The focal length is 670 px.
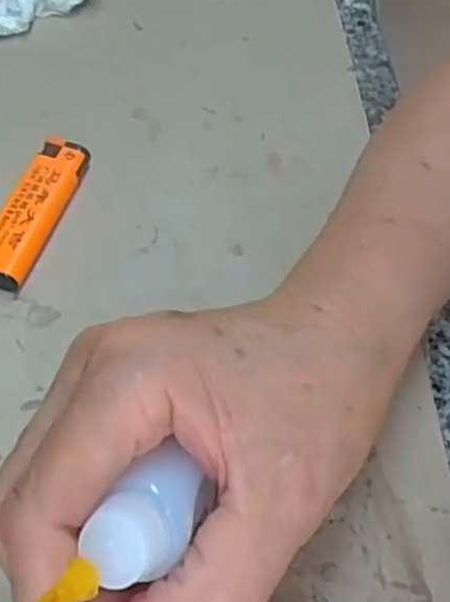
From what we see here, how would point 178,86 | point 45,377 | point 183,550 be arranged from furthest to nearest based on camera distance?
1. point 178,86
2. point 45,377
3. point 183,550

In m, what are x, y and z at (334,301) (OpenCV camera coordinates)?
(0.031, 0.000, 0.196)

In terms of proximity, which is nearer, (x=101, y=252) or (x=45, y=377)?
(x=45, y=377)

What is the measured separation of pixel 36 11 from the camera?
0.378 metres

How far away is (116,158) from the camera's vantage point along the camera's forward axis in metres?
0.320

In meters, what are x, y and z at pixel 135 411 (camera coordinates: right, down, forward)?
(-0.020, 0.025, 0.153)

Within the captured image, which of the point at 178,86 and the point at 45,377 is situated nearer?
the point at 45,377

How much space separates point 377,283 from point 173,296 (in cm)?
10.5

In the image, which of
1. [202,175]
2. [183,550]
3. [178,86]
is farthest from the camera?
[178,86]

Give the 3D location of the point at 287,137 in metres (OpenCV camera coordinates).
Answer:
(0.032, -0.085, 0.348)

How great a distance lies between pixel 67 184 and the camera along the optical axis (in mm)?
299

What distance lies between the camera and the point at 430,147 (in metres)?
0.272

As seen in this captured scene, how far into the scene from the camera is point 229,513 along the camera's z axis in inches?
6.21

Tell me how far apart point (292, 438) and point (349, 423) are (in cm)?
1.8

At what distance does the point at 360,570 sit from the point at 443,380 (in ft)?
0.293

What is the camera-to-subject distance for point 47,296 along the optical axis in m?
0.275

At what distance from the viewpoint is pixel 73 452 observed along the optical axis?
148 millimetres

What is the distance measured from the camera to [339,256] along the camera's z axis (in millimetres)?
221

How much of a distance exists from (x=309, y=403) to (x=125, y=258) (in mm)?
143

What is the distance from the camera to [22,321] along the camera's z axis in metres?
0.269

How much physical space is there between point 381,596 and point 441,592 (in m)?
0.021

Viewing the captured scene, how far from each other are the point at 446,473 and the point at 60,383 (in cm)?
15.7
